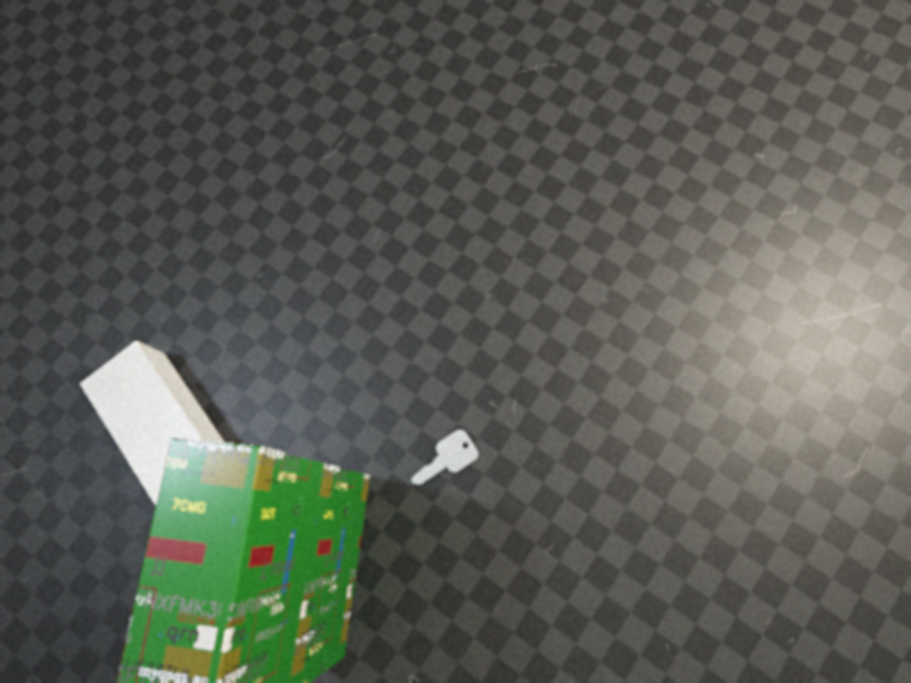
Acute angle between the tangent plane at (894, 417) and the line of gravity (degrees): 90
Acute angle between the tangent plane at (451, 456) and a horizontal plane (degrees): 1
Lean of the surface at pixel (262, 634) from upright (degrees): 0
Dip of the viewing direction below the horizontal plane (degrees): 74
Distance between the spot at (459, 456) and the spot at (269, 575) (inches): 6
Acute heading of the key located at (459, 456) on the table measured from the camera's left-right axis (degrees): 33
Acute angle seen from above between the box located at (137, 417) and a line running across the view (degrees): 51
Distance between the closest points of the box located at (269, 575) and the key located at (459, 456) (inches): 1
